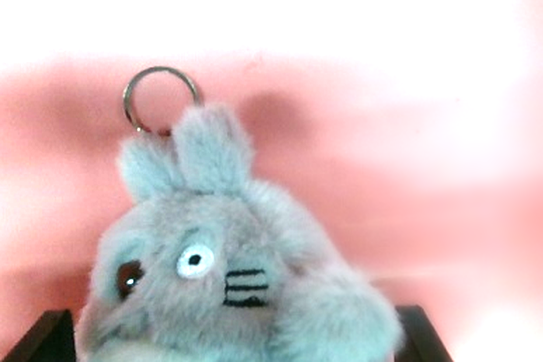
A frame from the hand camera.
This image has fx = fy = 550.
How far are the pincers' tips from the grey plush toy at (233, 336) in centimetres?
4.0 centimetres
